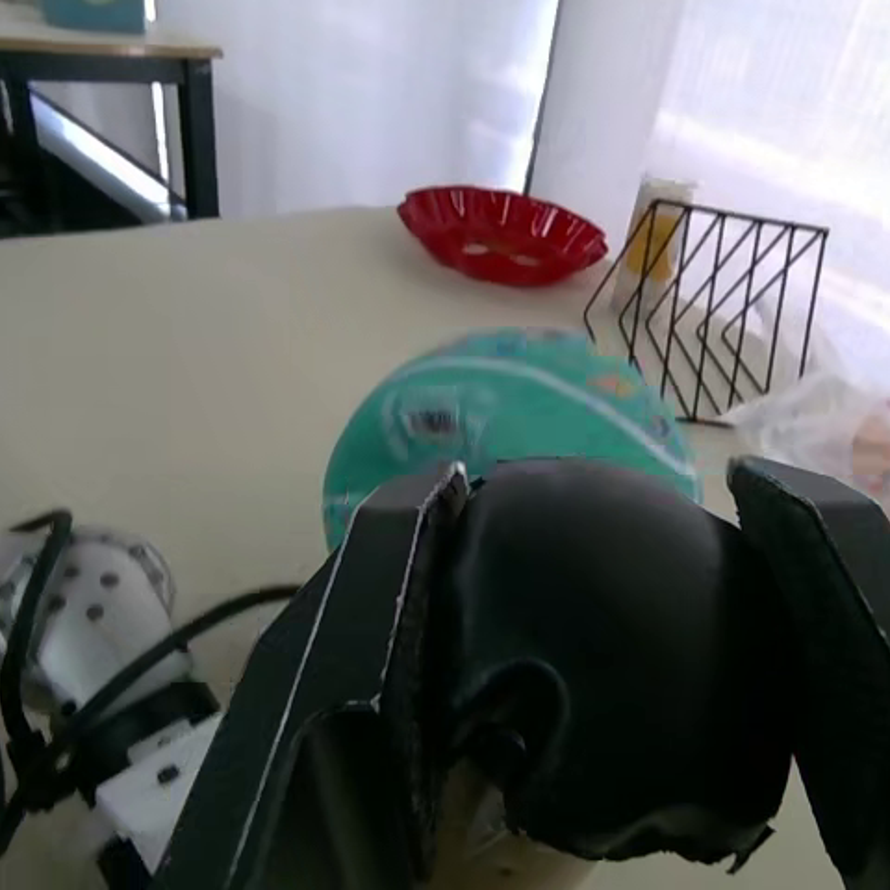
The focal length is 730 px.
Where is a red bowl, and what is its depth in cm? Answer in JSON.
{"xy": [495, 236], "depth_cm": 91.7}
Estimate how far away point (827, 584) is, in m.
0.07
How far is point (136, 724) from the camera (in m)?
0.24
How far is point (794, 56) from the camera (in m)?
0.79
